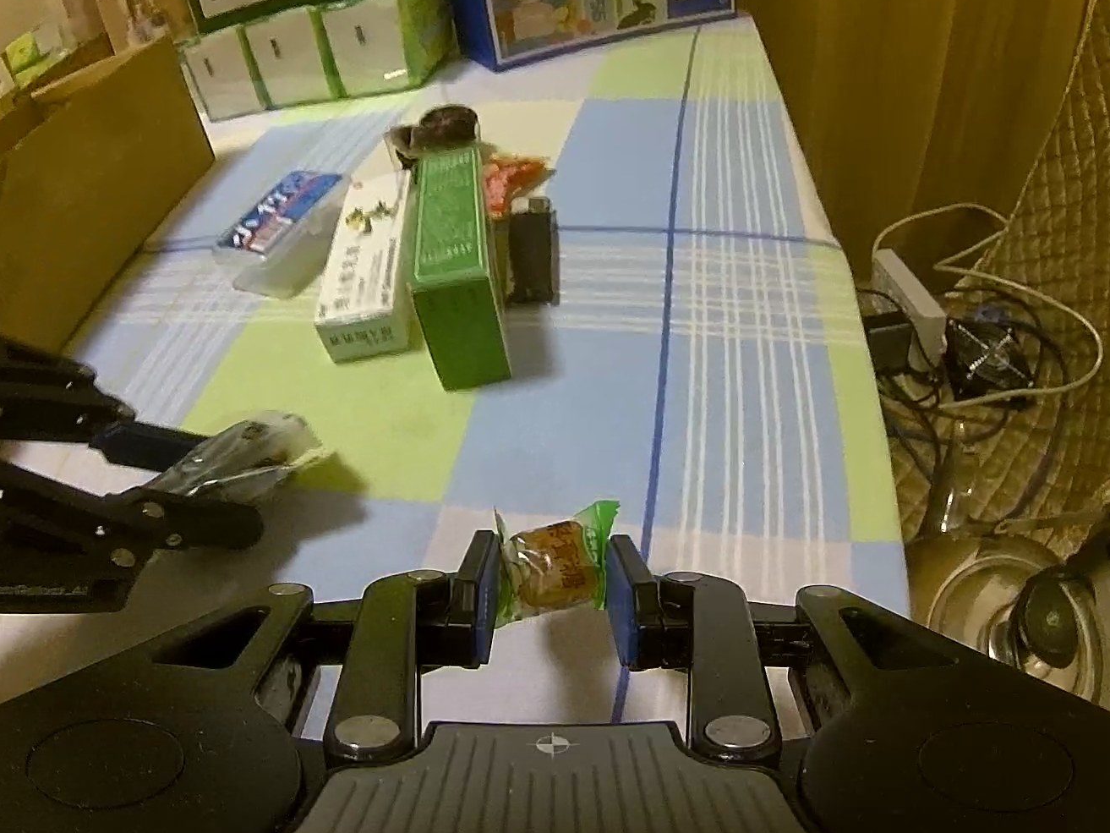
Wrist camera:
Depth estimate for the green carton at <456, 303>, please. 24.4 centimetres
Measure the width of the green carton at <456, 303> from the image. 3.3 centimetres
